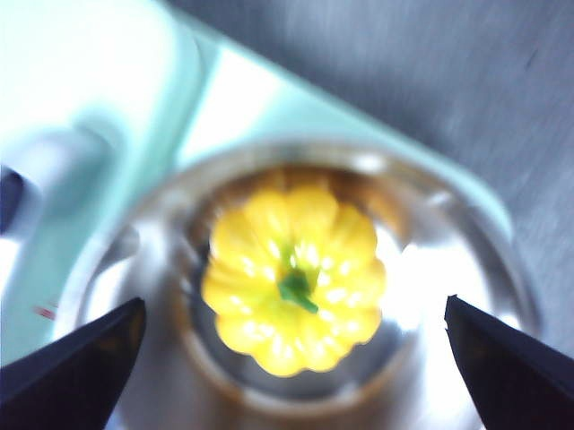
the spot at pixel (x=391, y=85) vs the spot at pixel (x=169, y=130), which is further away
The spot at pixel (x=391, y=85).
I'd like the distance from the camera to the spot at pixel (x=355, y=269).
Approx. 0.156 m.
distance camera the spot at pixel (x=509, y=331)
Approx. 0.096 m.
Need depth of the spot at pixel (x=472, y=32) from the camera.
Approx. 0.248 m.
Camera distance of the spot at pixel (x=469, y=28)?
Approx. 0.248 m.
